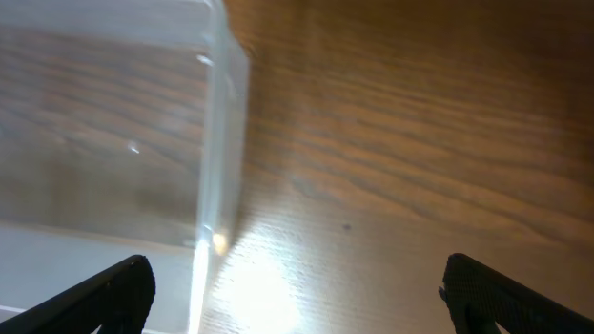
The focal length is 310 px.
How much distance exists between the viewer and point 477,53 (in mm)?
216

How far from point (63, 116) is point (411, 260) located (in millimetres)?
300

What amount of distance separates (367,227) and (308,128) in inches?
3.49

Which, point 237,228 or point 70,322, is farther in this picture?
point 237,228

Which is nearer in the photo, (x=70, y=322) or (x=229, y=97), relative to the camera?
(x=70, y=322)

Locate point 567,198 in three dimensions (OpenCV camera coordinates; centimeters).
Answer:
(19.6, 2.3, 22.5)

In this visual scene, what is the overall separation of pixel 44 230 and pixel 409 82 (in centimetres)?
32.2

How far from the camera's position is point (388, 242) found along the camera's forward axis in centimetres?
23.9

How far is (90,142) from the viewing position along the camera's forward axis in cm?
24.8

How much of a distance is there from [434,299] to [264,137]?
7.19 inches

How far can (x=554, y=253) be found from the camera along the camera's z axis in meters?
0.231

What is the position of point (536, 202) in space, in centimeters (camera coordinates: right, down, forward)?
(17.5, 2.6, 22.7)

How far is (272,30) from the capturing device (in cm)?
22.5

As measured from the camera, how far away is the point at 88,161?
0.820ft

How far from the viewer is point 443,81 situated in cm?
22.1

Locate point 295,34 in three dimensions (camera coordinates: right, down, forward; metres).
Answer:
(-0.001, -0.096, 0.224)

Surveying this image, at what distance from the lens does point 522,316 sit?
0.064 meters

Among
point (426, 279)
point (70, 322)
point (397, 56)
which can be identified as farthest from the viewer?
point (426, 279)

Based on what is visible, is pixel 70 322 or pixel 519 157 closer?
pixel 70 322

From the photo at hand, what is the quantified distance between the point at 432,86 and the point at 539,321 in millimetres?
190

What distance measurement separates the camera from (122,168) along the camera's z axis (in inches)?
9.78

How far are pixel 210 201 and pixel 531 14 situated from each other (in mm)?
266

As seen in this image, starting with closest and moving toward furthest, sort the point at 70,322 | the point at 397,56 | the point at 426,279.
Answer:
1. the point at 70,322
2. the point at 397,56
3. the point at 426,279
